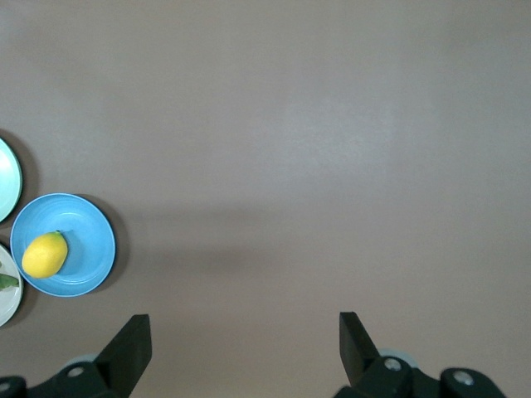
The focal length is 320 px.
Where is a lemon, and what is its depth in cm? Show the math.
Pixel: (45, 253)
Edge pixels: (31, 244), (61, 266)
Size in pixels = sqrt((61 - 31)**2 + (266 - 244)**2) = 37 px
True size ~ 6.2 cm
Distance from the camera = focal length * true size / size in pixels = 320 * 6.2 / 37 = 53.6 cm
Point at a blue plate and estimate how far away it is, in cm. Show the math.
Pixel: (90, 241)
Edge pixels: (10, 245), (115, 245)
Size in pixels = 115 - 10 = 105 px
True size ~ 19.5 cm
Distance from the camera = focal length * true size / size in pixels = 320 * 19.5 / 105 = 59.4 cm
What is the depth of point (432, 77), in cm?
56.9
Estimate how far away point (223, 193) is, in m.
0.601
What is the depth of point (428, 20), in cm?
56.0
